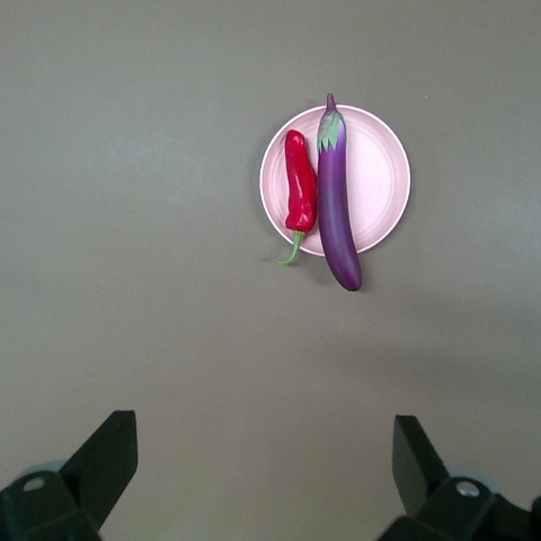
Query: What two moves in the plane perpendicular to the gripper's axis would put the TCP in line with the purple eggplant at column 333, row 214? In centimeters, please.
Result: 6.0 centimeters to the right, 10.4 centimeters up
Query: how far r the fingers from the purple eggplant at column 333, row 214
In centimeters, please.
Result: 41.5 centimeters
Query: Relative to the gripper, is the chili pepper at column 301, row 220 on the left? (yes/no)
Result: no
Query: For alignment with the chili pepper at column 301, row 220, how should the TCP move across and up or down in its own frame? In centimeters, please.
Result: 2.0 centimeters to the right, 9.8 centimeters up
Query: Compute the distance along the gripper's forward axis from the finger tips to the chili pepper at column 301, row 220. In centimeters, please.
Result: 42.4 centimeters
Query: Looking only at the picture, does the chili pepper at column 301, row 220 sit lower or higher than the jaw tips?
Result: higher
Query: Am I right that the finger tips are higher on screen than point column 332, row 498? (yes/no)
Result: yes
